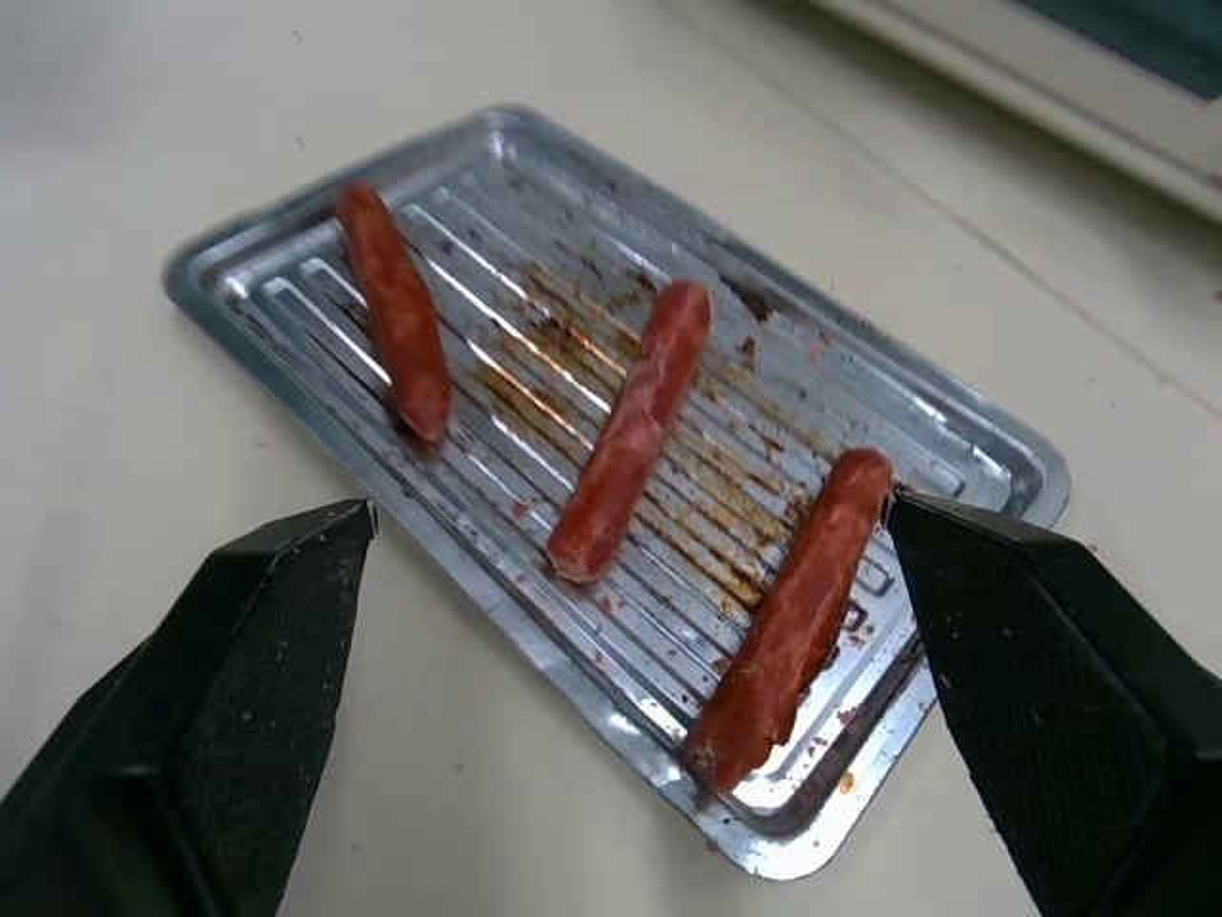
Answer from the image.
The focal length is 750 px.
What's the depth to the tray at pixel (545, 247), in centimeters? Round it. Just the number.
25
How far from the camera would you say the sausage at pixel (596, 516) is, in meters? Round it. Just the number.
0.18
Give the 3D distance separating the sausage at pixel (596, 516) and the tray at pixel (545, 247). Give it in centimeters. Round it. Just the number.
11
